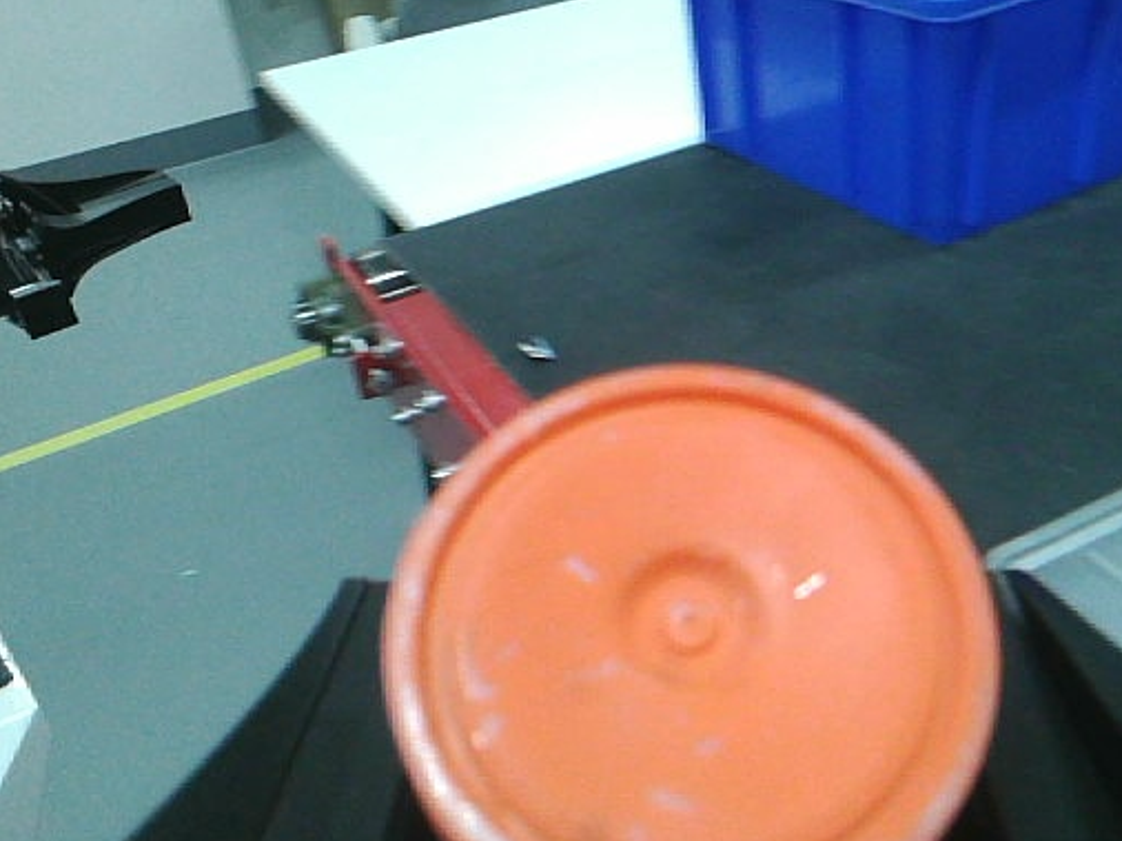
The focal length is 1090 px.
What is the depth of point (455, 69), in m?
1.388
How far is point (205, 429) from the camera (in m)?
2.657
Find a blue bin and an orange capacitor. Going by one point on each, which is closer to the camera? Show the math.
Blue bin: at (952, 52), depth: about 69.2 cm
Orange capacitor: at (692, 642), depth: about 9.1 cm
Comparison: 9.1 < 69.2
Closer to the camera: orange capacitor
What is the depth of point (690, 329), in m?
0.722
